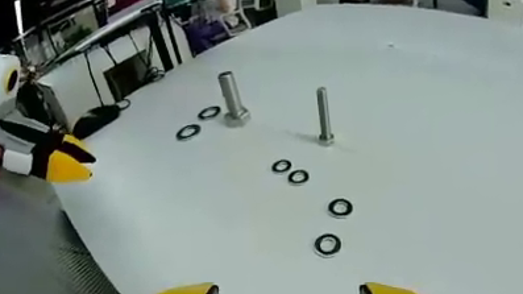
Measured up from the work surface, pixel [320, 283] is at 0 mm.
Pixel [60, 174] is 73 mm above the work surface.
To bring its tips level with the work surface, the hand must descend 49 mm.
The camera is 173 mm above the work surface.
